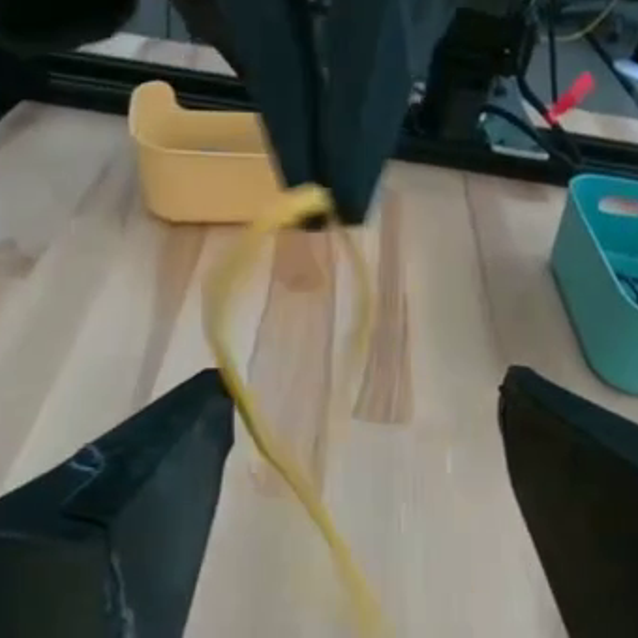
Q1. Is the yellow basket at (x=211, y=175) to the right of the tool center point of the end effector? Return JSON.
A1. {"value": false}

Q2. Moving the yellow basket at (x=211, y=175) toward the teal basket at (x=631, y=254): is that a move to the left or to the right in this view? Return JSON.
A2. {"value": "right"}

